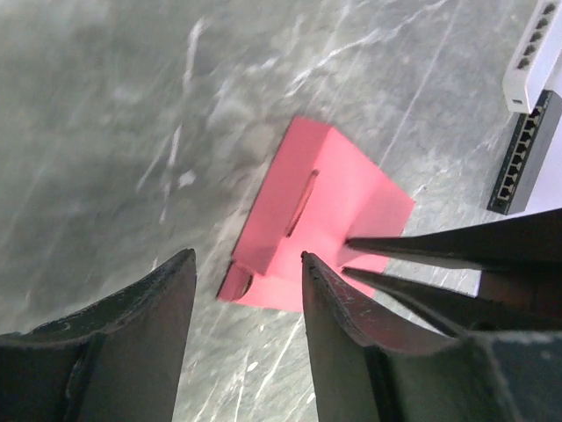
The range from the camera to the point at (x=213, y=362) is twenty-two centimetres.
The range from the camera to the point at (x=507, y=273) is nineteen centimetres.
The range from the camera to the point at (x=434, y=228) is forty centimetres.
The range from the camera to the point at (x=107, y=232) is fourteen centimetres.
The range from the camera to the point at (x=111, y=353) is six centimetres.
